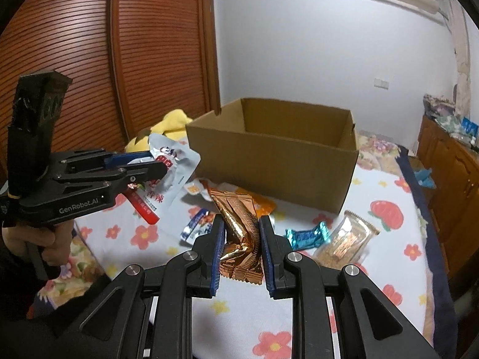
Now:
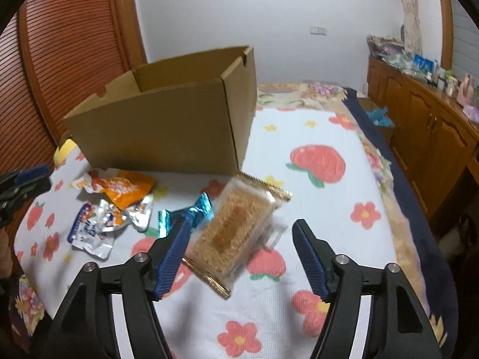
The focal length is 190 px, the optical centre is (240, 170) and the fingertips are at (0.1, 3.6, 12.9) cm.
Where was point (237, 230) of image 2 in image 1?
[348, 250]
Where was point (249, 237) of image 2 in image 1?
[355, 255]
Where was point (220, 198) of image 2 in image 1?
[332, 228]
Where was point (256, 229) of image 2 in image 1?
[360, 250]
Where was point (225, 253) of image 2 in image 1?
[340, 262]
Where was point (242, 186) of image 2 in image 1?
[352, 222]
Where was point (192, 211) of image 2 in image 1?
[315, 233]
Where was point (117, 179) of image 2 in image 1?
[242, 195]
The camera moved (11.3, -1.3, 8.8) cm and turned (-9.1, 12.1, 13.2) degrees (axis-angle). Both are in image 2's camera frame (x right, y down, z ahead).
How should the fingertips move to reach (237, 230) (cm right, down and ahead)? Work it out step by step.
In image 1: (348, 250)
Lens distortion: too large to triangulate
Depth: about 15.2 cm
Right of the camera = (x - centre x) * depth / focal length = (237 - 240) * 15.2 / 190 = -0.2 cm
Down from the camera = (y - centre y) * depth / focal length = (230 - 170) * 15.2 / 190 = 4.8 cm
Offset = (right, down, depth) - fingertips = (-0.2, 4.8, 15.2) - (0.1, 3.6, 12.9) = (-0.3, 1.2, 2.3) cm
Between the fingers? no
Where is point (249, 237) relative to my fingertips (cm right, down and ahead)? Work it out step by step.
In image 1: (355, 255)
Lens distortion: too large to triangulate
Depth: about 14.8 cm
Right of the camera: about 0.7 cm
Down from the camera: about 5.4 cm
Offset = (right, down, depth) - fingertips = (0.7, 5.4, 14.8) - (0.1, 3.6, 12.9) = (0.6, 1.8, 1.9) cm
Between the fingers? no
